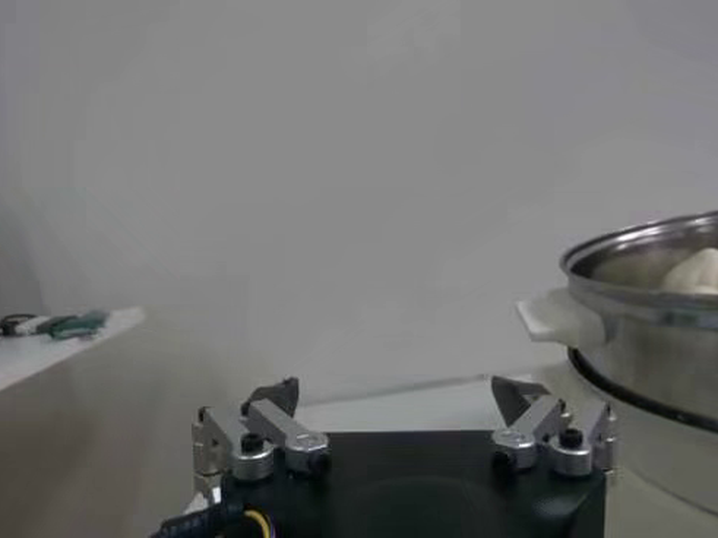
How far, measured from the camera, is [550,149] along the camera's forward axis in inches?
24.98

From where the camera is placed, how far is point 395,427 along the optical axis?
61.8 centimetres

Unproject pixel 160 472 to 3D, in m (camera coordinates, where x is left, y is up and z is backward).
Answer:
(0.327, -0.336, -0.793)

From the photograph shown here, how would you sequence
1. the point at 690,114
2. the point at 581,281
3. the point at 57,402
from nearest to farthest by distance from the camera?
the point at 581,281
the point at 690,114
the point at 57,402

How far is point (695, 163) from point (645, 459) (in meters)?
0.500

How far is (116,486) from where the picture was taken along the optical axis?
31.67 inches

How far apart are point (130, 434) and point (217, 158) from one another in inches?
18.47

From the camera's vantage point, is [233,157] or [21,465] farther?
[21,465]

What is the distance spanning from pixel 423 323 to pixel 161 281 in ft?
1.295

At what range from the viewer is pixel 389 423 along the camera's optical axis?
63.5cm

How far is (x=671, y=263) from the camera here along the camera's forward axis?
42.7 cm

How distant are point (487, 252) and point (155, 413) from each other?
575mm

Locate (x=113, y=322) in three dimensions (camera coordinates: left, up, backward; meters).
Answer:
(0.293, -0.064, -0.578)

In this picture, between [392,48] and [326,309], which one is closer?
[392,48]

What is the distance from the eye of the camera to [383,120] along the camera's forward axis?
2.127ft

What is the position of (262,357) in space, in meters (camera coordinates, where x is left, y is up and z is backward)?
(0.147, -0.135, -0.736)

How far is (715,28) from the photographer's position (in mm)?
584

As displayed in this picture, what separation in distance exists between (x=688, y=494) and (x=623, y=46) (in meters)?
0.554

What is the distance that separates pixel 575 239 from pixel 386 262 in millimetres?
263

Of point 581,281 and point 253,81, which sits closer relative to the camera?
point 581,281

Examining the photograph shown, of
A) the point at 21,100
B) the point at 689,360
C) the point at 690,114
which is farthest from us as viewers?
the point at 21,100

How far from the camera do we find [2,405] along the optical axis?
2.607 ft

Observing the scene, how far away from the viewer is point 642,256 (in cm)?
42.8
